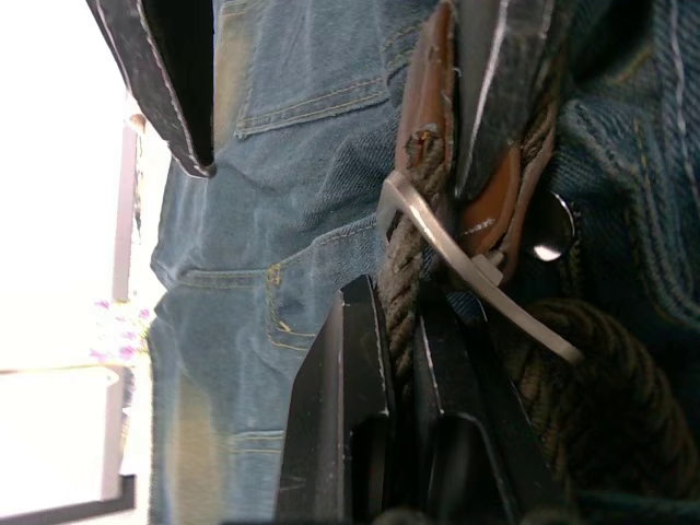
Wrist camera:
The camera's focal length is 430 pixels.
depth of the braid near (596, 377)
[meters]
0.07 meters
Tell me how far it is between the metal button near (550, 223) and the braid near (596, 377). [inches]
1 inch
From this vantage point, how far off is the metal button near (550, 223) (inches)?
3 inches
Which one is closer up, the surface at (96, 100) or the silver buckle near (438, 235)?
the silver buckle near (438, 235)
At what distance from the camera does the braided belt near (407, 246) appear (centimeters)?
7 centimeters
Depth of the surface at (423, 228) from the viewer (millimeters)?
67 millimeters
